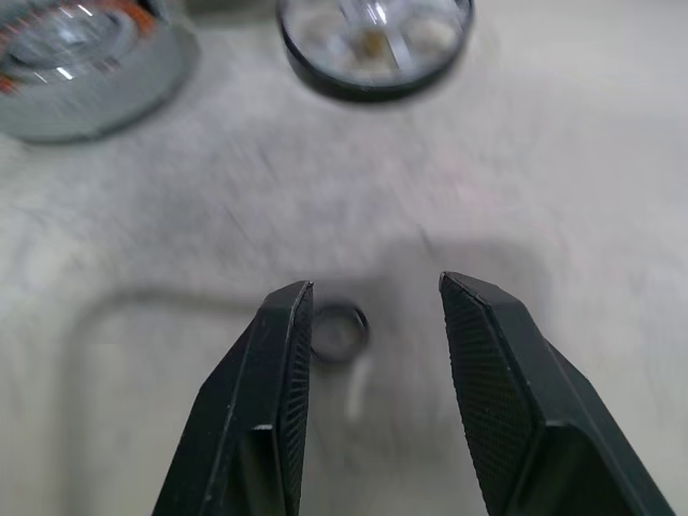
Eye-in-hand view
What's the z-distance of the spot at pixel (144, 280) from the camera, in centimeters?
Relative to the camera, the spot at pixel (144, 280) sits at a depth of 13.6 cm.
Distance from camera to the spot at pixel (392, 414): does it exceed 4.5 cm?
yes
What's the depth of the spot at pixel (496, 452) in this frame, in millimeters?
Measured from the camera, the spot at pixel (496, 452) is 68 mm away.
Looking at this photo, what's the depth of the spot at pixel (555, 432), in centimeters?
Looking through the camera, the spot at pixel (555, 432) is about 5.7 cm away.
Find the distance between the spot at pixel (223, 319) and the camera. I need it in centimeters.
The spot at pixel (223, 319) sits 12.8 cm from the camera.
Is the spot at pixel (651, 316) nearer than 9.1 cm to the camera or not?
no
